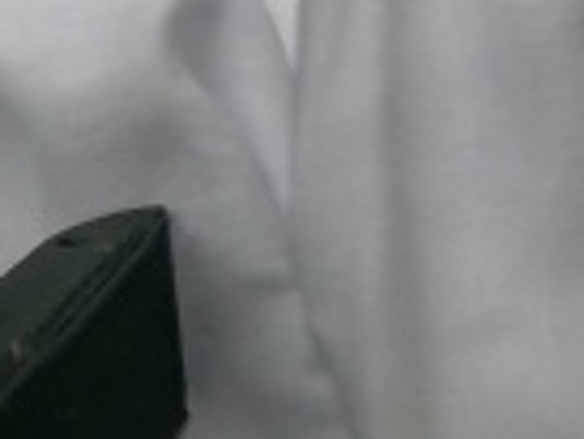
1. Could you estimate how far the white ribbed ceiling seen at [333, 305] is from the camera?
This image doesn't seem to have a white ribbed ceiling in it.
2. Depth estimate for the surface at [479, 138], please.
0.091 metres.
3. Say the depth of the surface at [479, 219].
0.092 metres.
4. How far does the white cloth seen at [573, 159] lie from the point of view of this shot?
0.090 metres.
